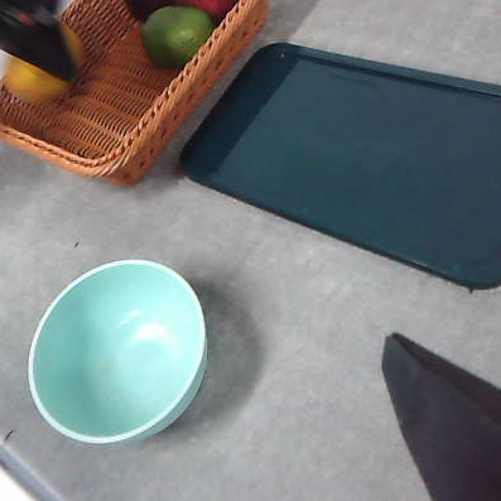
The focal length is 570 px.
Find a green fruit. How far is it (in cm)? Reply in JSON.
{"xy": [177, 29], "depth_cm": 50.8}
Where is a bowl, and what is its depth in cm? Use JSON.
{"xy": [117, 351], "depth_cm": 41.6}
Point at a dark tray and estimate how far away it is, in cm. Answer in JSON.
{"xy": [432, 170], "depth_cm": 41.3}
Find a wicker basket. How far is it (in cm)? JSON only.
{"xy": [126, 105], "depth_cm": 55.3}
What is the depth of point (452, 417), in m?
0.096
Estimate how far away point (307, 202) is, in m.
0.432
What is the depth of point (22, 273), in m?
0.494
